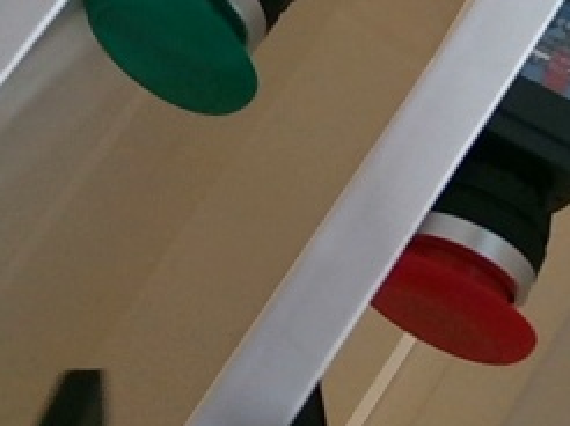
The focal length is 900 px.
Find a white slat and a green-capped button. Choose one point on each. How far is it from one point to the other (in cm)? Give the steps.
White slat: pixel (427, 119), depth ≈ 13.5 cm
Green-capped button: pixel (177, 40), depth ≈ 17.0 cm
Gap in the image plane ≈ 4.3 cm
Depth gap = 17.0 − 13.5 = 3.5 cm
Total distance = √(gap in the image plane² + depth gap²) = √(4.3² + 3.5²) = 5.5 cm
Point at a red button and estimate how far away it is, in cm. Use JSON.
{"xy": [455, 302], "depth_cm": 17.2}
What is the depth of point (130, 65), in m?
0.179
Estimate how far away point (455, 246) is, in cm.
17.0
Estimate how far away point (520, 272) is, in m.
0.171
